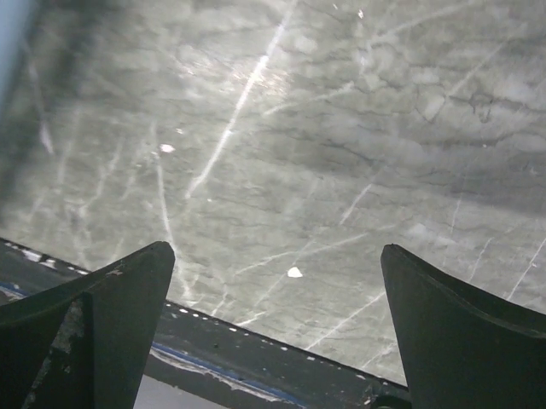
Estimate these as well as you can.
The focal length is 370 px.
[request] Compute the depth difference, the point at (121, 152) minus the point at (462, 279).
[reply] 0.029m
[request] From where the camera stands, is the point at (432, 189) or the point at (56, 128) closer?
[reply] The point at (432, 189)
[request] For this image, determine the depth of the point at (511, 122).
[reply] 0.147m
